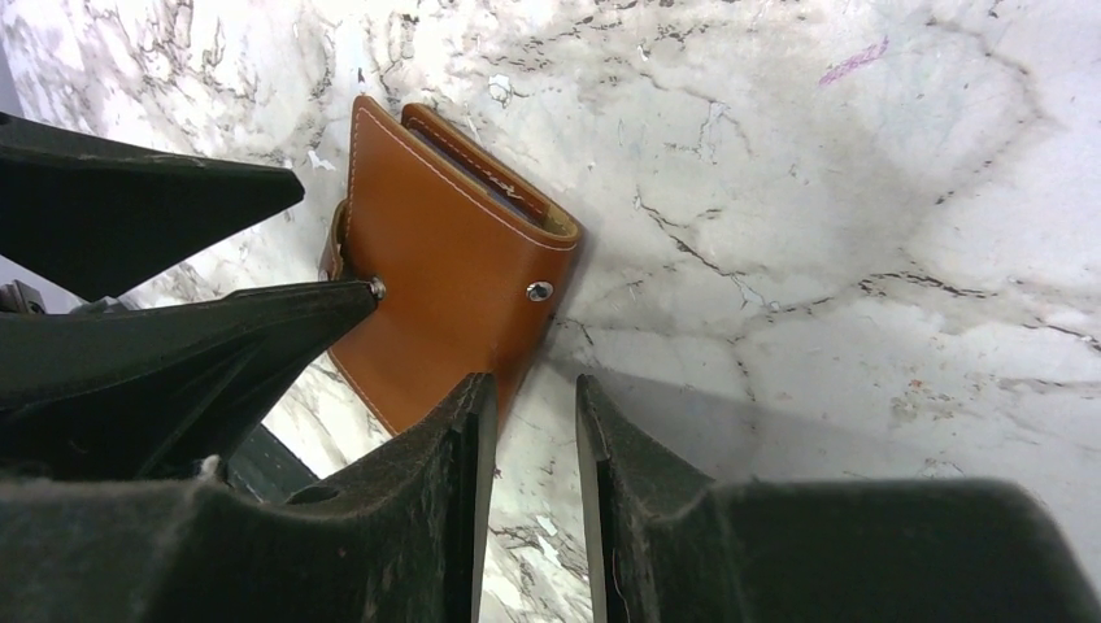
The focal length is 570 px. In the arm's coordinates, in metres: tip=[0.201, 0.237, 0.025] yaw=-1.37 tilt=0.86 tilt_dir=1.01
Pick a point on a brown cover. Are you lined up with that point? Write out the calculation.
Brown cover: pixel (456, 253)
Going straight down, the gripper lands at: (566, 369)
Gap right in the picture ≈ -0.024 m
Gap up in the picture ≈ 0.032 m
Picture right, in the arm's axes = (cos(yaw), sin(yaw)) = (cos(-1.37), sin(-1.37)) = (0.199, -0.980)
Picture up, in the arm's axes = (-sin(yaw), cos(yaw)) = (0.980, 0.199)
Move = gap right * picture right + gap up * picture up = -0.024 * (0.199, -0.980) + 0.032 * (0.980, 0.199) = (0.027, 0.030) m
New position = tip + move = (0.201, 0.237) + (0.027, 0.030) = (0.228, 0.267) m
Length of the move = sqrt(0.027^2 + 0.030^2) = 0.040 m
Lined up (within 0.02 m)? 0.040 >= 0.02, so no
